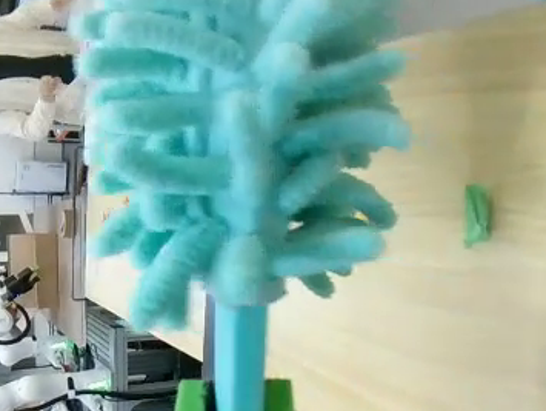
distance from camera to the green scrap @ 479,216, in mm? 212 millimeters or so.
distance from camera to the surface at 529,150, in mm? 194 millimeters or so.
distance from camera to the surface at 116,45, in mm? 108 millimeters or so.
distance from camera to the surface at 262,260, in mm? 105 millimeters or so.
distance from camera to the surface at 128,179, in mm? 105 millimeters or so.
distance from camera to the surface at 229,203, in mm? 104 millimeters or so.
